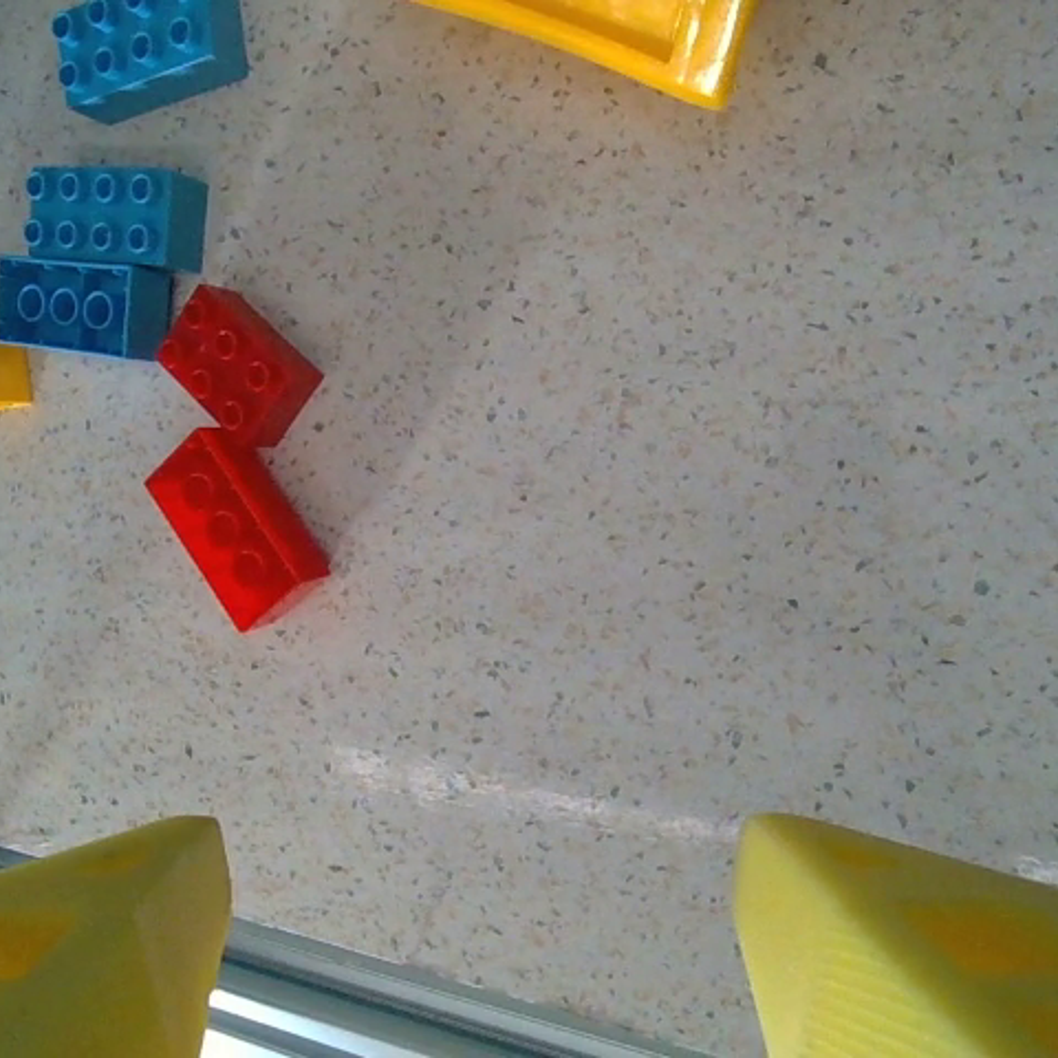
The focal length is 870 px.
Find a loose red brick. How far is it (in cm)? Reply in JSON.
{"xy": [236, 364], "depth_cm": 28.1}
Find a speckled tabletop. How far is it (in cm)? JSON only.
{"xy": [752, 441], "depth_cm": 24.1}
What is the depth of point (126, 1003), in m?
0.069
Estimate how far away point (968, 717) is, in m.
0.228
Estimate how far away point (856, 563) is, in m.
0.234
